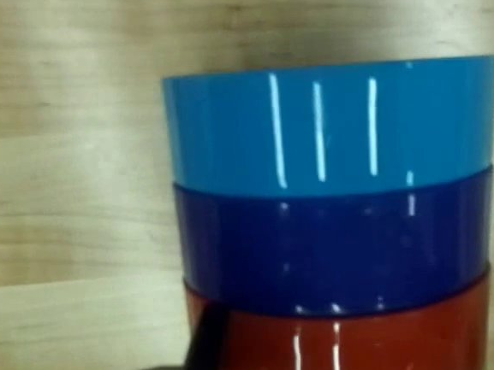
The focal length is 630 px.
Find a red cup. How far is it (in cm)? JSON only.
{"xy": [314, 369], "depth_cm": 14.8}
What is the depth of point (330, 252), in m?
0.140
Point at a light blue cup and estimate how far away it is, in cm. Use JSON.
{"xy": [364, 128], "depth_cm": 13.2}
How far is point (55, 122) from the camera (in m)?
0.219
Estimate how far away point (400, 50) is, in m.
0.218
